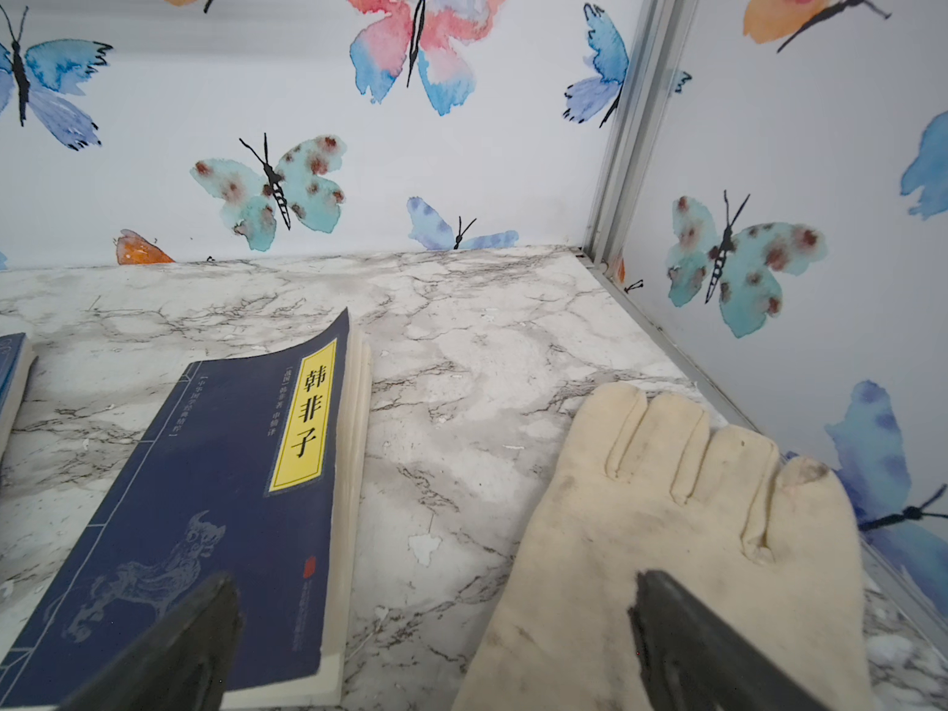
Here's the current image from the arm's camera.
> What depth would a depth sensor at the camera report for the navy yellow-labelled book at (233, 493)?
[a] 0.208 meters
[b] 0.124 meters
[a]
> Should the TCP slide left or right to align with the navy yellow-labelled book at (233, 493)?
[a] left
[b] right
[a]
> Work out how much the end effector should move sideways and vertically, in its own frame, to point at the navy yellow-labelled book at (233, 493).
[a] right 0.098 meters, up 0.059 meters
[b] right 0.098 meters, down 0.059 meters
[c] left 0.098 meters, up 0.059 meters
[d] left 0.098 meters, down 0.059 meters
[d]
